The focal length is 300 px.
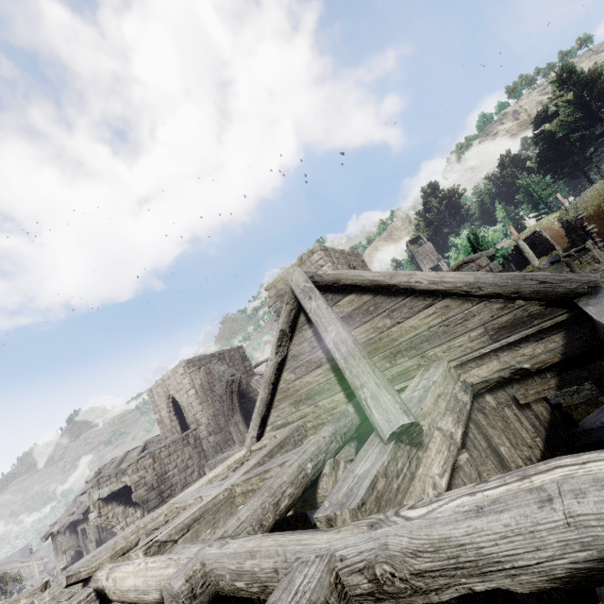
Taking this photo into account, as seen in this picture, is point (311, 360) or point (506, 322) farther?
point (311, 360)

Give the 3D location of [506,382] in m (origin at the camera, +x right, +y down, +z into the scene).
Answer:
(3.57, 1.41, 5.27)

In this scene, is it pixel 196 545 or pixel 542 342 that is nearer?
pixel 196 545

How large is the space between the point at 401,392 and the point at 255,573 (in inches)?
183

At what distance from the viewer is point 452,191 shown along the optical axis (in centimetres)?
5050

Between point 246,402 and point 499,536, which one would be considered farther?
point 246,402

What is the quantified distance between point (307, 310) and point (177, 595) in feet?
13.1

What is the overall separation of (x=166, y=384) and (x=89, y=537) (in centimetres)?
1435

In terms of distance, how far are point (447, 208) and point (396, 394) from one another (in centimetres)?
5695

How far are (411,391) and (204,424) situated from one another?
63.2 ft

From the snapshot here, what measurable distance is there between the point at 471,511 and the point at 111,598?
16.4ft

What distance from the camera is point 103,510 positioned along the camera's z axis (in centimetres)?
1778

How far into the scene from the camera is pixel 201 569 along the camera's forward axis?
2.85 metres

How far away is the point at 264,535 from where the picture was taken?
2.62m

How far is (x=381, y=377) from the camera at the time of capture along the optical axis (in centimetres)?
366

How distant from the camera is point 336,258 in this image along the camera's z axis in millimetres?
16562

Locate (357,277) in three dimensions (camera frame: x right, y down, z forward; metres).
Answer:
(1.15, -0.50, 6.30)

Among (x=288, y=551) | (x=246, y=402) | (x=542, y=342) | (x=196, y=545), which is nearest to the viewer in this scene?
(x=288, y=551)

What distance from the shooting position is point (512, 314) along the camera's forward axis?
16.3 ft

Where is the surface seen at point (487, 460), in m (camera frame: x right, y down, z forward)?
(3.54, 3.02, 5.77)

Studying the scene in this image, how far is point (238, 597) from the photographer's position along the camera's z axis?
7.11 meters

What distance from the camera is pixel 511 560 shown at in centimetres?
137

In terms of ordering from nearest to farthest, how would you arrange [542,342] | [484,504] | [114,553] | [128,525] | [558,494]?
[558,494], [484,504], [542,342], [114,553], [128,525]
